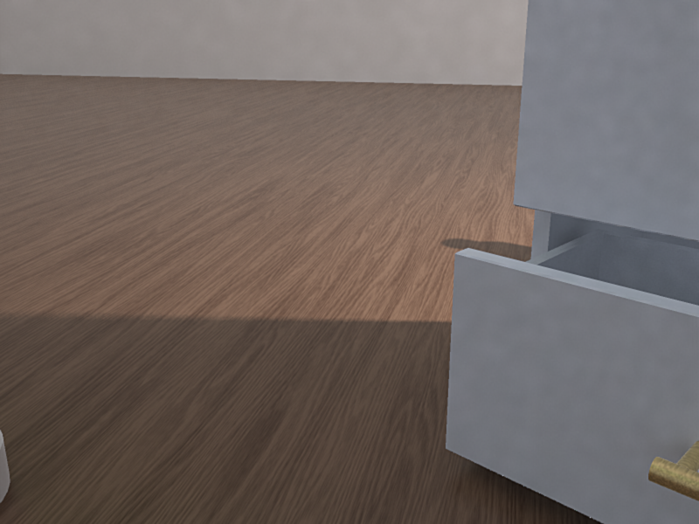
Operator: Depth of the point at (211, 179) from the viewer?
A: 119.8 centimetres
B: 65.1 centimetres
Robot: A: 119.8 centimetres
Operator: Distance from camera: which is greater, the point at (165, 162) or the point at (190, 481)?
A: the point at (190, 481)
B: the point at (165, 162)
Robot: B: the point at (165, 162)
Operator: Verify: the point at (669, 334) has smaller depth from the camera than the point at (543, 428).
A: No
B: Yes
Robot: B: Yes
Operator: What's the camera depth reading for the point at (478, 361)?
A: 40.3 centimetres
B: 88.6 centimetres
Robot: A: 40.3 centimetres
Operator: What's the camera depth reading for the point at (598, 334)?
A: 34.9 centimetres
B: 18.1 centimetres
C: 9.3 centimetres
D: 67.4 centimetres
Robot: A: 34.9 centimetres
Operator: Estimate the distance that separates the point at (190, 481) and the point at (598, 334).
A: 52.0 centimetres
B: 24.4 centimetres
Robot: B: 24.4 centimetres
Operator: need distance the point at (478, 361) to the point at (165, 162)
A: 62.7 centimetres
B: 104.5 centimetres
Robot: B: 104.5 centimetres
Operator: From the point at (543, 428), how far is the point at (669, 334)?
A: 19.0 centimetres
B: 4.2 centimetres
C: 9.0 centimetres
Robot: C: 9.0 centimetres
